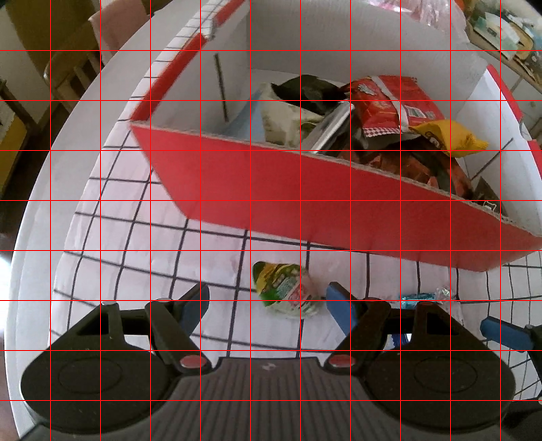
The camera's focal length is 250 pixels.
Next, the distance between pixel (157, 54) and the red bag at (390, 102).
12.5in
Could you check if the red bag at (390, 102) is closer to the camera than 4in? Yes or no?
no
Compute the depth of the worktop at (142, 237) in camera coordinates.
7.1in
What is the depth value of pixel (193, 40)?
4.6in
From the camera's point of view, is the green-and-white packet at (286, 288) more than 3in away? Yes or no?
yes
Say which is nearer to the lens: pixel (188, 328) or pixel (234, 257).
pixel (188, 328)
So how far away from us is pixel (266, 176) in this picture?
4.0in
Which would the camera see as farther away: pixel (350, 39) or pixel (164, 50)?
pixel (164, 50)
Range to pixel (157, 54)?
11.1in
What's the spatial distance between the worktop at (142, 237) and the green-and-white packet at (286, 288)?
4.6in
